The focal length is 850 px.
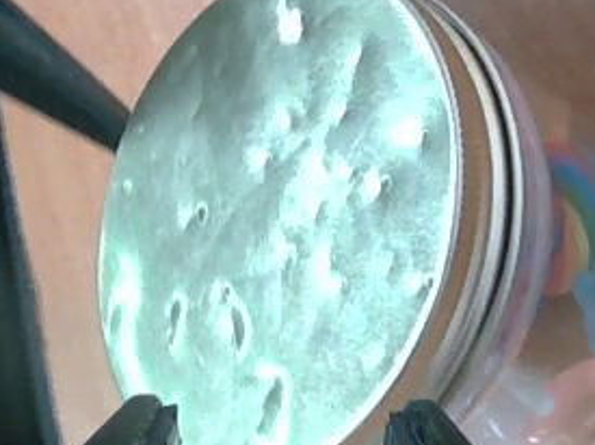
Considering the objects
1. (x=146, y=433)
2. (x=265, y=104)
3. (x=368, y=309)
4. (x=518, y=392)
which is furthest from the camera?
(x=518, y=392)

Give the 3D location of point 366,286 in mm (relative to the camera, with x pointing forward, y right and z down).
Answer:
(108, 9, 8)

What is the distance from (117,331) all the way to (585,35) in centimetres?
11.2

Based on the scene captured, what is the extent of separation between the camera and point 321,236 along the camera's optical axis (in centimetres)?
11.5

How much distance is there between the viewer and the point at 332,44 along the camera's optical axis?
12.1 cm

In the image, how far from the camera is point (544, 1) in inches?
7.19

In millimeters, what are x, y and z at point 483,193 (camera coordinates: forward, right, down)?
(104, 23, -4)

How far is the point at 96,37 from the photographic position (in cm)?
29.6

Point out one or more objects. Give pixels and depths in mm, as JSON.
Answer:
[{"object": "jar", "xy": [591, 346], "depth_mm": 147}]

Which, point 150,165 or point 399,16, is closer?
point 399,16

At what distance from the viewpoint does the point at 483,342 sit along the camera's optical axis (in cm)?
10.8

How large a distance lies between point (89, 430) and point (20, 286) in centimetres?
7.0

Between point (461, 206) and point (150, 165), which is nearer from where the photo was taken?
point (461, 206)

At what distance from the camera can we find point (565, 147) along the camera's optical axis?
17.2 cm

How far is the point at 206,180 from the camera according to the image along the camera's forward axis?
13.4 cm

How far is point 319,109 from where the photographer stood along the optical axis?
12.0cm

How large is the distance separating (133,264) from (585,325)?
7.7 cm

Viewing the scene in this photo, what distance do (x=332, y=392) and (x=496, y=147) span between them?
0.122 ft
